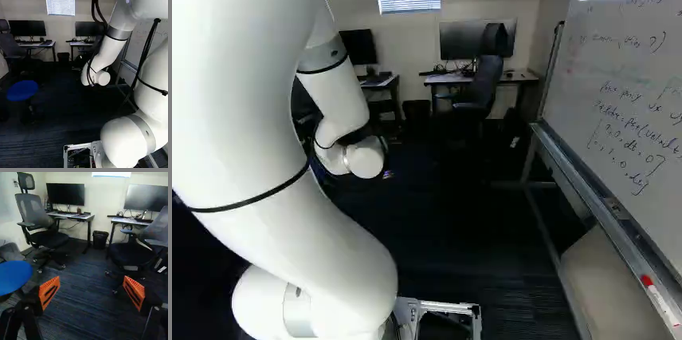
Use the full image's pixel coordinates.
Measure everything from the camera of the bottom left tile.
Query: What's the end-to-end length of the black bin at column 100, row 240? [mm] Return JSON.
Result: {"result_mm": 462}
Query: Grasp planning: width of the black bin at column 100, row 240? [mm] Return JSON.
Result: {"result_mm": 320}
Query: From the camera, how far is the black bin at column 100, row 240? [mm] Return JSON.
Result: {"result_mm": 2032}
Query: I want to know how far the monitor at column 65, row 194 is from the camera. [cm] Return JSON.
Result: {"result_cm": 173.2}
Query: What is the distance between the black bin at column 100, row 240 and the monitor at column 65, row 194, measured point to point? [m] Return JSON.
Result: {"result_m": 1.222}
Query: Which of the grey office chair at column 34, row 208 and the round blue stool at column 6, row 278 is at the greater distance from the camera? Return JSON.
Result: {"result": "grey office chair"}
